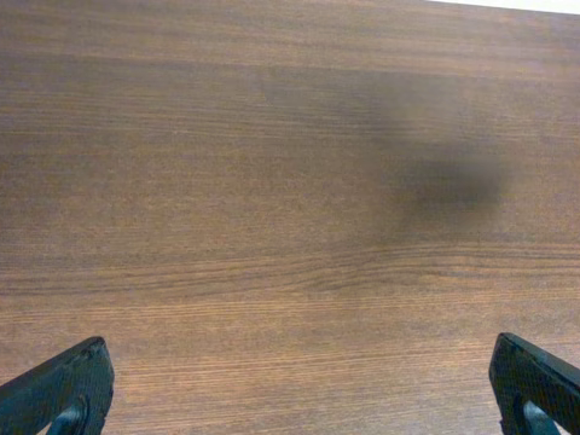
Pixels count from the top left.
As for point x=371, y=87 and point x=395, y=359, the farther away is point x=371, y=87.
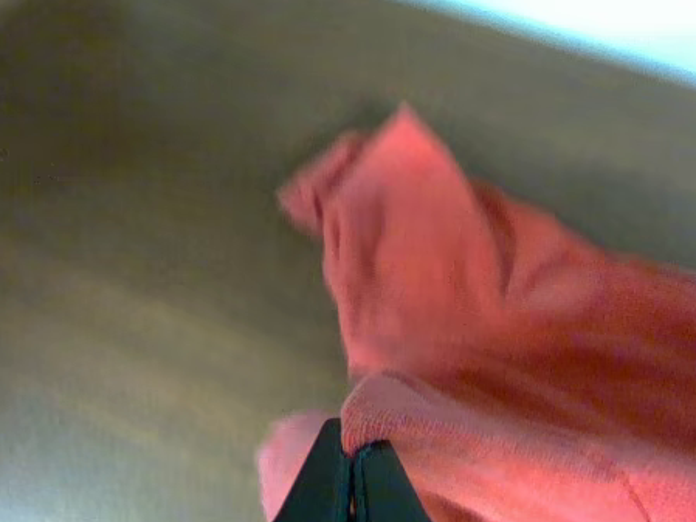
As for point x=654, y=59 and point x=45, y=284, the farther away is point x=654, y=59.
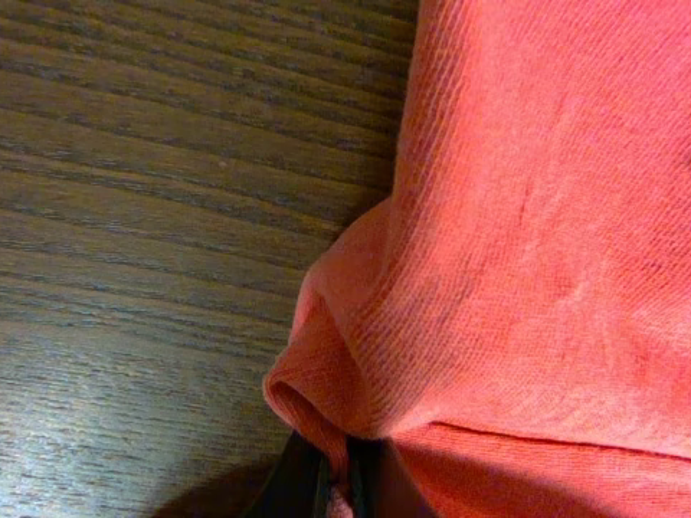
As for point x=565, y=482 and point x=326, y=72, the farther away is point x=565, y=482.
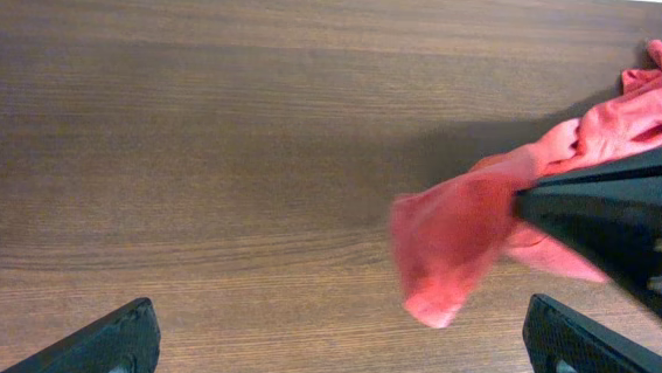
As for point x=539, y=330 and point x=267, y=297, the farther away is point x=267, y=297.
